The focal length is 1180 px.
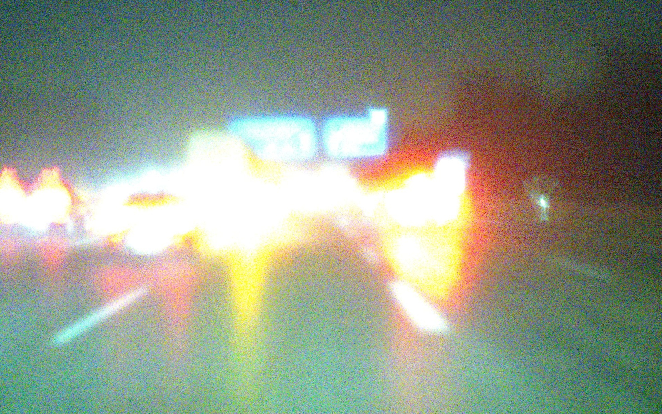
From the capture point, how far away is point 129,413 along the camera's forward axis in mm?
8023

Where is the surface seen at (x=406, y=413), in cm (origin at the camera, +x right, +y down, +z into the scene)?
(53, 142, 802)

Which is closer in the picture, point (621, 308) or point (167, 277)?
point (621, 308)

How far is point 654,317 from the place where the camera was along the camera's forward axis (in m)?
13.8

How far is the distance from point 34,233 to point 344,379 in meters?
24.7

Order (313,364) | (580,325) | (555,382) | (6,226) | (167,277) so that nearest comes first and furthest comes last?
(555,382), (313,364), (580,325), (167,277), (6,226)

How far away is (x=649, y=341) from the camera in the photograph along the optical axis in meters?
11.9

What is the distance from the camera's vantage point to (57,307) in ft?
48.4

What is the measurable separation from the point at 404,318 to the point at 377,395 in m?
5.15

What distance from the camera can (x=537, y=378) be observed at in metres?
9.47

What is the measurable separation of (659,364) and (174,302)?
22.6ft

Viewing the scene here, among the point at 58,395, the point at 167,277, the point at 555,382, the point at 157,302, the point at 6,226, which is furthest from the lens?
the point at 6,226

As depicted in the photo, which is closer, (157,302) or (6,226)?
(157,302)

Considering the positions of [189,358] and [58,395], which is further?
[189,358]

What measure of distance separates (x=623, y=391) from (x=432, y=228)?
1170 inches

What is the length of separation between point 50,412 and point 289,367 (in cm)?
242

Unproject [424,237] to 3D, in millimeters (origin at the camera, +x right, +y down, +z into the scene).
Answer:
(3123, 1120, 38487)

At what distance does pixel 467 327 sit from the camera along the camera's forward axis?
1260 centimetres

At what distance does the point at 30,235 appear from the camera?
3266 cm

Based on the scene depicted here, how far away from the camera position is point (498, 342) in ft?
38.1

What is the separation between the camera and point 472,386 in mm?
9052

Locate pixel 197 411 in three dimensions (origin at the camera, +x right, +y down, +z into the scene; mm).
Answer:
(-885, 1395, 7958)

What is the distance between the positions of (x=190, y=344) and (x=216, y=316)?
2547mm
